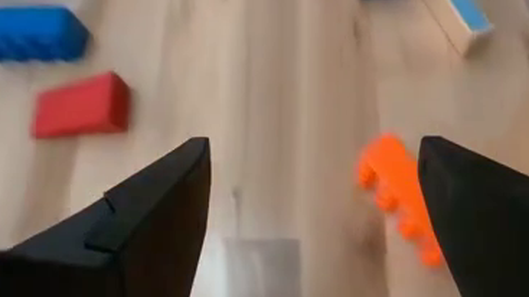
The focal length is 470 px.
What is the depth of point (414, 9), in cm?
29.1
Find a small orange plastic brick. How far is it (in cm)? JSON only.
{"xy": [399, 189], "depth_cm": 21.6}
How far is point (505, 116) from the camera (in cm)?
25.8
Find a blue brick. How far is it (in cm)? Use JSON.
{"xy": [25, 32], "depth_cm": 27.4}
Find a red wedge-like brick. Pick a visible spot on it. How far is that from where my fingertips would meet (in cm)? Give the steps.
Where the fingertips would meet: at (314, 161), depth ≈ 11.0 cm
Red wedge-like brick: at (79, 104), depth ≈ 26.7 cm
Forward = object depth − fingertip depth = 26.7 − 11.0 = 15.7 cm
Right of the fingertips ≈ -12.0 cm
Down from the fingertips ≈ -0.5 cm
Straight-line distance = √(forward² + right² + down²) = √(15.7² + (-12.0)² + (-0.5)²) = 19.8 cm
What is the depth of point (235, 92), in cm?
28.0
